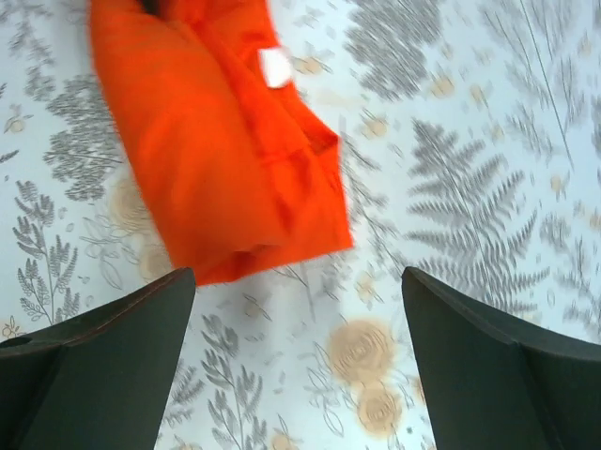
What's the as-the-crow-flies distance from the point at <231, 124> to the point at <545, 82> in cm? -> 23.7 cm
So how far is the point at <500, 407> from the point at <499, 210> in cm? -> 21.5 cm
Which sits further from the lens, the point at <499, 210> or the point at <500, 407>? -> The point at <499, 210>
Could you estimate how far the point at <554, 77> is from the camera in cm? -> 27.1 cm
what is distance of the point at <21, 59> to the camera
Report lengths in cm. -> 23.1 cm
